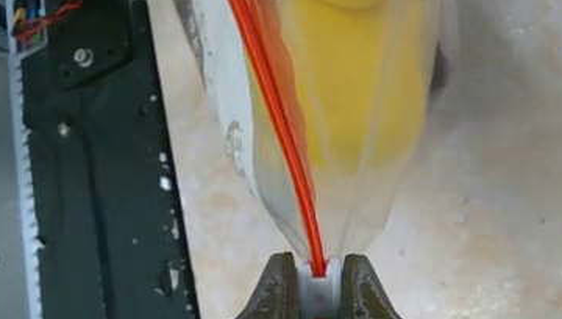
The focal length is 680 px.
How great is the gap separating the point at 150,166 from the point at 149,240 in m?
0.050

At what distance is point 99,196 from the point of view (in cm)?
47.7

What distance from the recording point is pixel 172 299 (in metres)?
0.429

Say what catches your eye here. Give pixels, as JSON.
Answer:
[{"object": "small white slider", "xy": [319, 294]}]

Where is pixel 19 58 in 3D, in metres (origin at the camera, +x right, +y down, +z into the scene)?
(-0.201, -0.078, 0.546)

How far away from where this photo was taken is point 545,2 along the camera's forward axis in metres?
0.359

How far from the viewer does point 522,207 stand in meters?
0.340

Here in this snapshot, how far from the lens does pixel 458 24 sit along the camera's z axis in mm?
381

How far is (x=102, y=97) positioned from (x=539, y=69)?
0.988 ft

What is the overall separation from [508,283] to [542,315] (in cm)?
2.3

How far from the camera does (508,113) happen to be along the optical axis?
1.166 feet

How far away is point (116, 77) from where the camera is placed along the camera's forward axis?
0.495 meters

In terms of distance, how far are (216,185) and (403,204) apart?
0.416 ft

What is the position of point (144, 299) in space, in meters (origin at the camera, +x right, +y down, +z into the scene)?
(-0.086, 0.089, 0.438)

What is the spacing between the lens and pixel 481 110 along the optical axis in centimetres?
36.3
